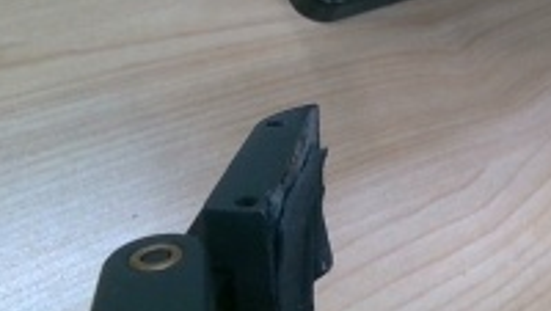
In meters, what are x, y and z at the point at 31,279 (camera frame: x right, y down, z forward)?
(-0.064, 0.033, 0.178)

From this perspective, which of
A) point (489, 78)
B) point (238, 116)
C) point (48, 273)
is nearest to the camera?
point (48, 273)

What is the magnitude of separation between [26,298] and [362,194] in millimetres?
102

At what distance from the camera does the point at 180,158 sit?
0.649ft

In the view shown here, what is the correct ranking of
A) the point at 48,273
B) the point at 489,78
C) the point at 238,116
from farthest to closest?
the point at 489,78
the point at 238,116
the point at 48,273

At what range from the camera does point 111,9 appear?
212mm

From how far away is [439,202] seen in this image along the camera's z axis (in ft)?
0.685

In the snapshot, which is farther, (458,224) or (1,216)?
(458,224)

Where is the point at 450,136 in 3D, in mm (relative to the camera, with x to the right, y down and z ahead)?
(66, -7, 219)

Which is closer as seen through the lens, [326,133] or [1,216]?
[1,216]

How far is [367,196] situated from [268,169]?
0.405ft

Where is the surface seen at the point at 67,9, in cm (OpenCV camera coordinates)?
(-6.5, -4.7, 20.9)

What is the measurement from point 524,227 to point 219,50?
0.128 m

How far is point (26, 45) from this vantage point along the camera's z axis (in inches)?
7.95

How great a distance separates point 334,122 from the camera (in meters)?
0.213

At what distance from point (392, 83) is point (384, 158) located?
31 mm

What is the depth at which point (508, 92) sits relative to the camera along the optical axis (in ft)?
0.761

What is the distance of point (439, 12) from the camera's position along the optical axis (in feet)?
0.787

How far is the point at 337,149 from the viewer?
0.209m

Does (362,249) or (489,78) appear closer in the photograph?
(362,249)

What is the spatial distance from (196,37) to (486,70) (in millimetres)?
114

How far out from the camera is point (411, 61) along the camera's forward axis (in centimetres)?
22.8

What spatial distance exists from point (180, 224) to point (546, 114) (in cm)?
15.1
